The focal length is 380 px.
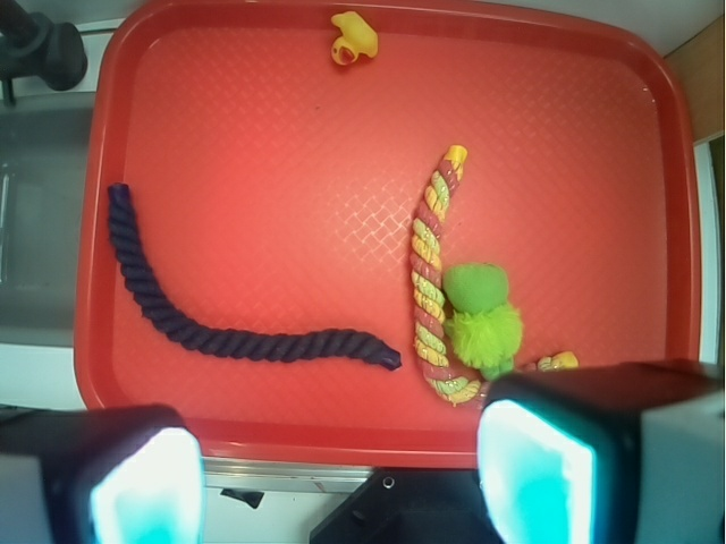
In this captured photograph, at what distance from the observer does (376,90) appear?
23.4 cm

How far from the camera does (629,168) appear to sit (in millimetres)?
236

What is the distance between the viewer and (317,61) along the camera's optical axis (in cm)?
23.3

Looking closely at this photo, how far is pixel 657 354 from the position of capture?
0.233 metres

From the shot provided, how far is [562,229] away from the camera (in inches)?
9.25

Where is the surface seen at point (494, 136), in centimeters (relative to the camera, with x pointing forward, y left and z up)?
(23.5, -9.5, 9.0)

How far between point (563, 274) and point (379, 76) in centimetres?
17.3

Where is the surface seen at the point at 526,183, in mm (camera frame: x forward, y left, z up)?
(235, -116, 60)

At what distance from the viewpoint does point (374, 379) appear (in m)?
0.231

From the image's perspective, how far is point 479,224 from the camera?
234mm

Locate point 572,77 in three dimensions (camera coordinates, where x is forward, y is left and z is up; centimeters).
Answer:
(23.6, -15.2, 13.3)

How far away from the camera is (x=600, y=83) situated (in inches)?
9.31

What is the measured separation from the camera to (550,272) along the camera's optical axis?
23.4 centimetres

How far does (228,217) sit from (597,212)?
0.237 m

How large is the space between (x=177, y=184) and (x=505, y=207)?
0.207 m

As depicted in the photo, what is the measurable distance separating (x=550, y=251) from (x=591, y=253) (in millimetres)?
28

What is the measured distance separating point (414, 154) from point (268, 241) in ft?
0.350

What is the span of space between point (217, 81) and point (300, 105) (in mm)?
56
